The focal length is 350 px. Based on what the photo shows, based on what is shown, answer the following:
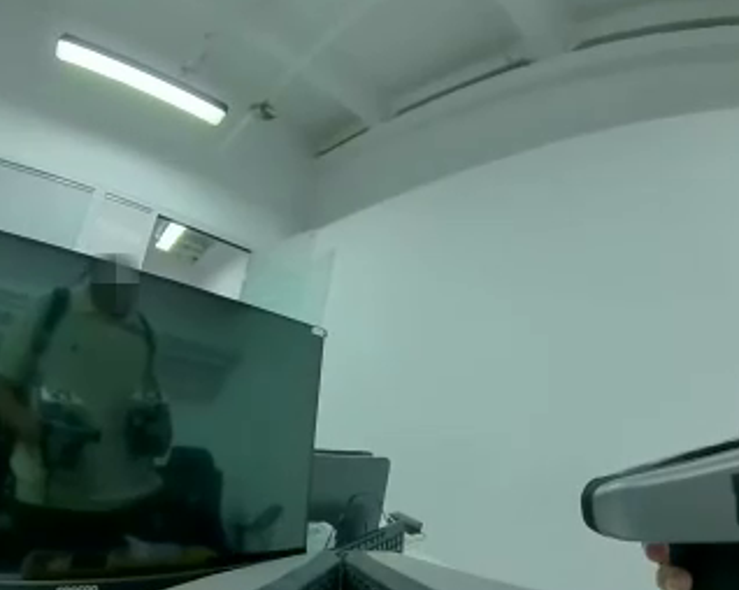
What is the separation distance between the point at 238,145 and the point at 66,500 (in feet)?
11.255

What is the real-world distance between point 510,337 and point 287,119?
300.1 centimetres

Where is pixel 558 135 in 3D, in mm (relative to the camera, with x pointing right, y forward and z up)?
(1020, 1816, 893)

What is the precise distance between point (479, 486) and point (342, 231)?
198.9cm

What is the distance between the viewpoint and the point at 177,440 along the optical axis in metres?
0.333

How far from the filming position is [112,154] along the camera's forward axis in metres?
2.335

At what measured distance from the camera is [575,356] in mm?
1295

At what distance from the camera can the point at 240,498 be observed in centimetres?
36.8

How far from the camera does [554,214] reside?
1613 mm

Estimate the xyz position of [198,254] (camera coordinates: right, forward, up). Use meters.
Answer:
(-1.483, 2.920, 0.407)

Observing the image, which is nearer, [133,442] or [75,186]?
[133,442]

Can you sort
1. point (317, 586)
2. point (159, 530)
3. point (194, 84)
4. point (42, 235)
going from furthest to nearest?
point (194, 84) → point (42, 235) → point (159, 530) → point (317, 586)

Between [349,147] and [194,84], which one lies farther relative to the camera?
[349,147]

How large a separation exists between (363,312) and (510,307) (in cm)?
91.2

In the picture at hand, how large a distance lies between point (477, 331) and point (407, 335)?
39.8cm

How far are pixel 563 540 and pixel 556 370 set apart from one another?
65.3 centimetres

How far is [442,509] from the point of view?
133.7 cm

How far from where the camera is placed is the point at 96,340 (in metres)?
0.297

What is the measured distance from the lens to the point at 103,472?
26.3 centimetres

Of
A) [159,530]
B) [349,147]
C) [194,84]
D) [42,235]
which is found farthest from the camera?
[349,147]

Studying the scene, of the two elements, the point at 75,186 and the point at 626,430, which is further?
the point at 75,186

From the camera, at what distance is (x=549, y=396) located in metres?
1.290

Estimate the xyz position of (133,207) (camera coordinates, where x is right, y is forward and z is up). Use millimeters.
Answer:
(-1803, 2436, 766)
